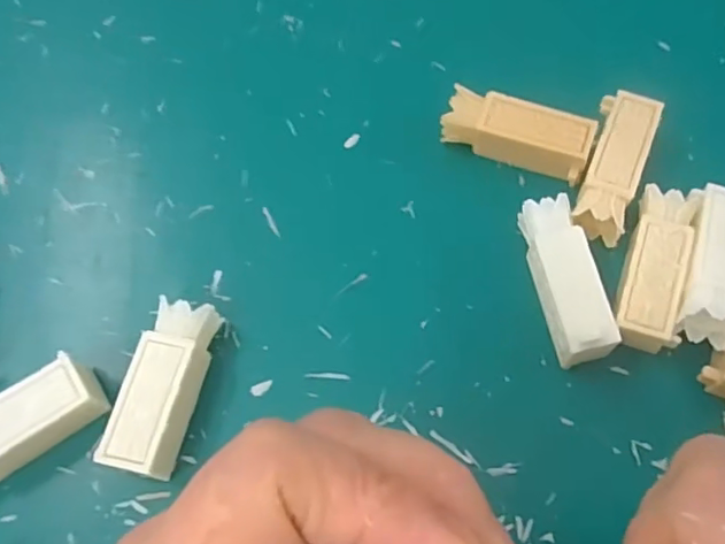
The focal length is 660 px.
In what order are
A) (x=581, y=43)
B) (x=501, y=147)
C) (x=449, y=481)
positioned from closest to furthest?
(x=449, y=481) → (x=501, y=147) → (x=581, y=43)

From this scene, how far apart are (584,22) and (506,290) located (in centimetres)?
14.3

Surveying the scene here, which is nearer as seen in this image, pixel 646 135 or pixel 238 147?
pixel 646 135

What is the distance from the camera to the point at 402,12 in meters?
0.316

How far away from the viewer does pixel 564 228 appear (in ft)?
0.802

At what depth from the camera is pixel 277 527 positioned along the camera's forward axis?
10.2 cm

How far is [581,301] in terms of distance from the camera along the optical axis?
231 millimetres

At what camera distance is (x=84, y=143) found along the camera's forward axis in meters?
0.302

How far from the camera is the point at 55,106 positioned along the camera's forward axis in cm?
31.2

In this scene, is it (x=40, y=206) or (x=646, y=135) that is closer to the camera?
(x=646, y=135)

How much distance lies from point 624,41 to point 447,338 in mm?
166

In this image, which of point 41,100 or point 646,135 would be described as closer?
point 646,135

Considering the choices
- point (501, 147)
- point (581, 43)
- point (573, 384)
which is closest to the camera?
point (573, 384)

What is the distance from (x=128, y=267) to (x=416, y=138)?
0.130 meters

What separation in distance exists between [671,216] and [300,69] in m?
0.175

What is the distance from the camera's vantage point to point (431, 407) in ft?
0.797

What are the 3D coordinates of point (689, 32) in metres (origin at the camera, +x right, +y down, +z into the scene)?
(0.153, -0.111, 0.298)

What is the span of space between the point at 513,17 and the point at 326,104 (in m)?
0.098

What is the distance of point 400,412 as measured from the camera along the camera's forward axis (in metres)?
0.243

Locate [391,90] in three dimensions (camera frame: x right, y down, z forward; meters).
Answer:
(0.013, -0.082, 0.300)

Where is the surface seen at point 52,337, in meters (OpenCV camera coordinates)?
(-0.119, 0.025, 0.269)

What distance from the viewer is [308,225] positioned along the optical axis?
277mm

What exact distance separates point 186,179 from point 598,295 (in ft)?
0.577
